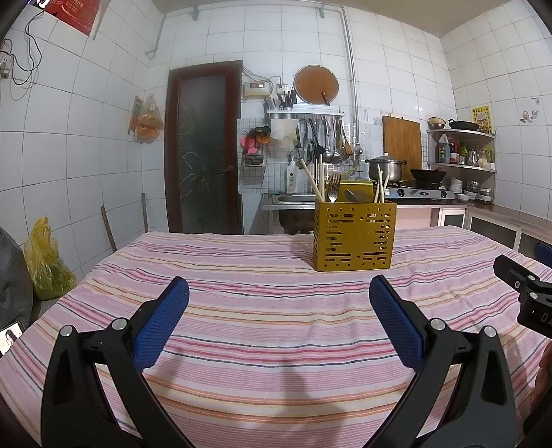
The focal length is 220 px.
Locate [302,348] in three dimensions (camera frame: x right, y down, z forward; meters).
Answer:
(0.029, 0.135, 0.210)

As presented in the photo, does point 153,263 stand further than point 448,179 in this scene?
No

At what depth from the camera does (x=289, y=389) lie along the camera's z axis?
0.155 meters

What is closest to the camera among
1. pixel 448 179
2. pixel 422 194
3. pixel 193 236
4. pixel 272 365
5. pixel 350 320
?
pixel 272 365

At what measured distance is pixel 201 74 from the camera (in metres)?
1.452

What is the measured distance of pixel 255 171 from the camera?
1.657m

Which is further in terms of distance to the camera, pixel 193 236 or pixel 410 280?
pixel 193 236

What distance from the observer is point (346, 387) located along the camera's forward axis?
0.494 ft

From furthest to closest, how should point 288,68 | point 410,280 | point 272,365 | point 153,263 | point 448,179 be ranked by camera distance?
point 448,179
point 288,68
point 153,263
point 410,280
point 272,365

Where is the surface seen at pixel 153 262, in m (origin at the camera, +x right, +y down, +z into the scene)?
(-0.251, 0.081, 0.398)

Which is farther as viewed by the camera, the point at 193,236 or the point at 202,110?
the point at 202,110

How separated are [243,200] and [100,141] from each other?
3.902 feet

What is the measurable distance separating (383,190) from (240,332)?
388 millimetres

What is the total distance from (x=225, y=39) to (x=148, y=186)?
1470 mm

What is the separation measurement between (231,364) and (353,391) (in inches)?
4.75

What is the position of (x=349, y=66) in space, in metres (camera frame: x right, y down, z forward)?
(0.634, -1.359, 1.467)

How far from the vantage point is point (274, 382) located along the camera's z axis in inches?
6.46

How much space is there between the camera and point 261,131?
58.47 inches

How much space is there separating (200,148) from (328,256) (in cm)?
156.6

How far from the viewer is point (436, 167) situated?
1.667 metres

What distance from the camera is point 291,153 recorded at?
1.603 metres

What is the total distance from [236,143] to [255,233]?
0.737 metres

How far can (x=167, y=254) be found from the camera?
1.456ft
